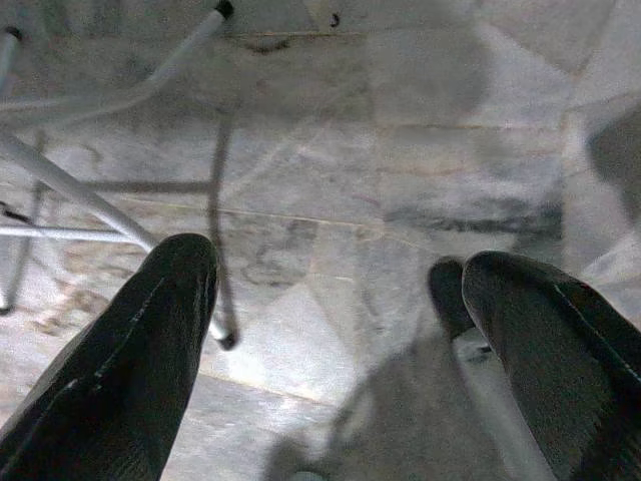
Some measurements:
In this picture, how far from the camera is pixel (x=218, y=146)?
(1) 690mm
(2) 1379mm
(1) 690mm
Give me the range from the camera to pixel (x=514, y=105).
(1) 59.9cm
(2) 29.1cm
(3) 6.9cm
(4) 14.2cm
(1) 59.9cm
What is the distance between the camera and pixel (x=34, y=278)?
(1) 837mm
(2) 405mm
(1) 837mm
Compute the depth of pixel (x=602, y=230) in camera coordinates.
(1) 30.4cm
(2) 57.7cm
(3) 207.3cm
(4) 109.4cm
(2) 57.7cm
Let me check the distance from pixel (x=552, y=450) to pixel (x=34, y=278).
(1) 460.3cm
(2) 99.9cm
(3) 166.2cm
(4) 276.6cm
(2) 99.9cm
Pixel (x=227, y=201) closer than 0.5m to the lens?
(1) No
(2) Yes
(1) No
